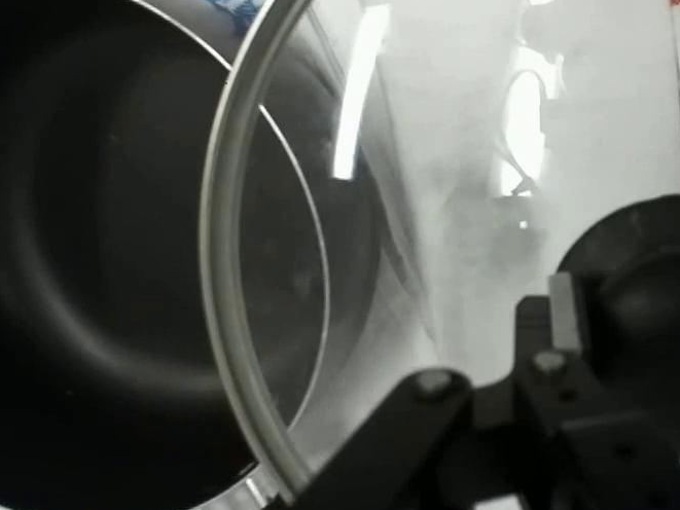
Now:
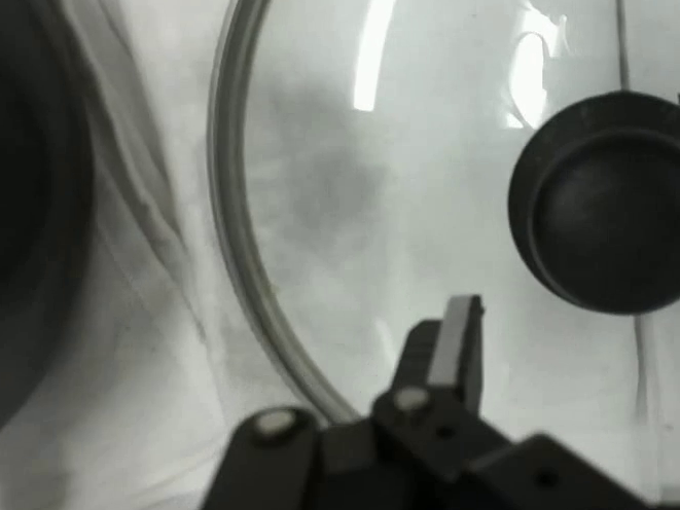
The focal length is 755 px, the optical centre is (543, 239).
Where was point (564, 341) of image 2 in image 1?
hidden
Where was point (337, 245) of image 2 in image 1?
[516, 277]
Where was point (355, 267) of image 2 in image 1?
[526, 290]
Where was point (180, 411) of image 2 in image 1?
hidden
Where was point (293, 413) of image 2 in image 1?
on the gripper
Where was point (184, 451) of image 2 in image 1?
hidden
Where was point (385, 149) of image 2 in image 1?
[546, 220]
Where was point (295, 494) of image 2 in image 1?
on the gripper
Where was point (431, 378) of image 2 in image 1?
on the gripper
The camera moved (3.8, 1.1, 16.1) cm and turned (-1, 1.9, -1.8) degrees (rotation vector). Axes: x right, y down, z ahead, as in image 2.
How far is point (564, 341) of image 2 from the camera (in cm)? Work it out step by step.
In image 1: hidden, so can't triangulate
Estimated depth ≈ 24.5 cm
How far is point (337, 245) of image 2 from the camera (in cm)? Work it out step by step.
In image 1: (516, 277)
Lens distortion: small
Corrected for the turn = (516, 277) rotated by (1, -1.9, 1.8) degrees = (490, 263)
Disparity in x = 490 − 337 = 153 px
Pixels from centre = 490 − 543 = -53 px
Depth = (focal length × move right − pixels from centre × move ahead) / disparity = (755 × 3.8 − (-53) × 16.1) / 153 = (2869 − (-853.3)) / 153 = 3722.3 / 153 = 24.3 cm
